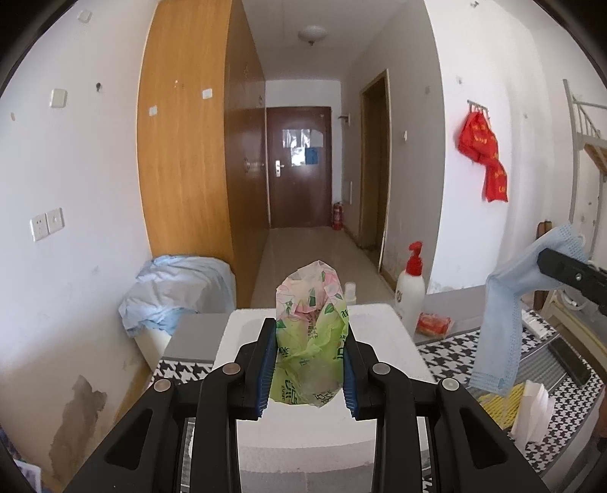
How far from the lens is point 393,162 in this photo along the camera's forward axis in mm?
1785

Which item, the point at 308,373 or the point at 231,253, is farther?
the point at 231,253

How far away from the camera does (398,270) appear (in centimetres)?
191.2

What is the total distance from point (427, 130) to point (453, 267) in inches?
37.51

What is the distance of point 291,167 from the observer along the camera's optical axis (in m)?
3.475

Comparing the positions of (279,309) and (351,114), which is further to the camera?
(351,114)

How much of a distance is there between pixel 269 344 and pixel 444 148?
148.6cm

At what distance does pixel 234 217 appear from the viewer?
1.392 meters

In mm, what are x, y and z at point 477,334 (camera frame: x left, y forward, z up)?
(-375, 390, -154)

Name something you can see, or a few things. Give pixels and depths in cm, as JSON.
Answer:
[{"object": "crumpled green plastic bag", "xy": [311, 338], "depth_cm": 10.5}, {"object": "open white foam box", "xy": [383, 334], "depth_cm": 21.9}]

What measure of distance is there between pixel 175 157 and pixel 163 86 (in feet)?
1.612

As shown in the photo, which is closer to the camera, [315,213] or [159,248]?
[159,248]

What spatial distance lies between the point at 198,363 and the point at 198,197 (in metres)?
1.090

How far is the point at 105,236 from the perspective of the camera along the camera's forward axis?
0.840 m

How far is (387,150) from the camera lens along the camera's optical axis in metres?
1.860

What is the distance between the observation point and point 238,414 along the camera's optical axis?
0.215 ft

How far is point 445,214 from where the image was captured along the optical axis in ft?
4.054

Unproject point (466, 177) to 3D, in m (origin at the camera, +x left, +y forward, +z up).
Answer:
(-1.018, 1.141, 0.547)
